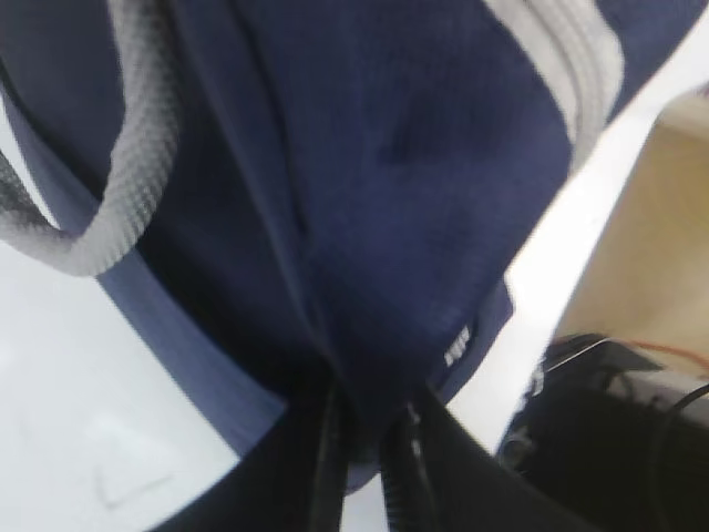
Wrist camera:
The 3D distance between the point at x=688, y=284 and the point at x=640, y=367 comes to 32.6 centimeters.
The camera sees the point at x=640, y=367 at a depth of 93.7 centimeters.
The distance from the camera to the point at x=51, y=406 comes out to 28.1 centimeters.
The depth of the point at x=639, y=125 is 34.3 centimeters.
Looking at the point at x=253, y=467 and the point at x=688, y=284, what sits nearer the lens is the point at x=253, y=467.
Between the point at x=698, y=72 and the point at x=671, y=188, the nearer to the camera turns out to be the point at x=698, y=72.
